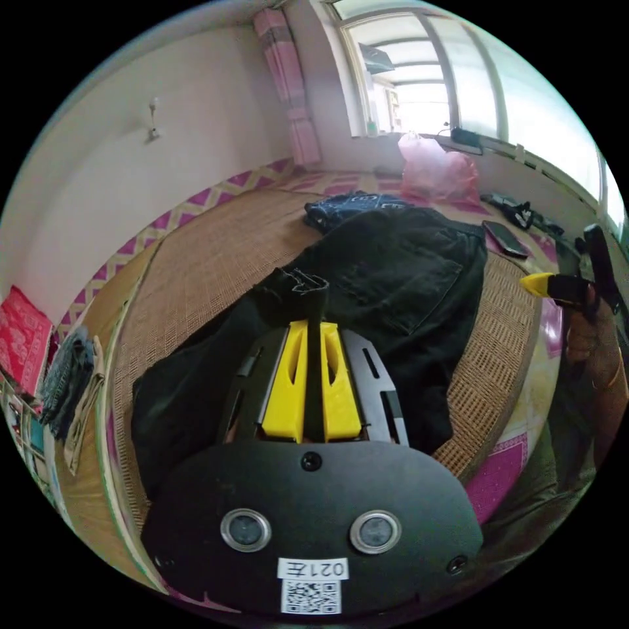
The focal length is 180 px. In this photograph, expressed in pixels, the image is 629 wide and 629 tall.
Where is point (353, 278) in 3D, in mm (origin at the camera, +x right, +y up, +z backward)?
(63, 74, -319)

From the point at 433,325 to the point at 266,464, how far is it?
261 millimetres

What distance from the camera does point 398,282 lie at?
0.293 meters

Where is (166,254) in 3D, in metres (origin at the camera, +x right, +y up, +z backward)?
(-0.901, 0.390, -0.841)

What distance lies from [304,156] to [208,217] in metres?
1.055

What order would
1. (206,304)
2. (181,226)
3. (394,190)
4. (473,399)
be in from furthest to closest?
(181,226) → (394,190) → (206,304) → (473,399)

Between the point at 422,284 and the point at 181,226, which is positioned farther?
the point at 181,226

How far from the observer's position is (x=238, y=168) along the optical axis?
4.512ft

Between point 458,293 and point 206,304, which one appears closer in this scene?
point 458,293

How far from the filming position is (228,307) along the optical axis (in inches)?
13.83

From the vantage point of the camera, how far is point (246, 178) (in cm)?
147.4

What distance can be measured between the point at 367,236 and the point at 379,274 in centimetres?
12.8

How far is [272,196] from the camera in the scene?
40.93 inches

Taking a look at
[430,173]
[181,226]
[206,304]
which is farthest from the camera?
[181,226]

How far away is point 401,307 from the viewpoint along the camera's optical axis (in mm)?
260

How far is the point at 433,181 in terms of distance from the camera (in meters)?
0.576

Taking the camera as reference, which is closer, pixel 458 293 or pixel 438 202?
pixel 458 293

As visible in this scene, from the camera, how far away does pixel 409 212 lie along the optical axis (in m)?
0.398

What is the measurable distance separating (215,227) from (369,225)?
0.925m

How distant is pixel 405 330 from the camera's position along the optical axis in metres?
0.233

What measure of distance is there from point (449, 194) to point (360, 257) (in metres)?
0.678

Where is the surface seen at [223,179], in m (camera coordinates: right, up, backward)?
(-0.928, 1.386, -1.366)

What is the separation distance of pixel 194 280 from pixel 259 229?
0.316 meters
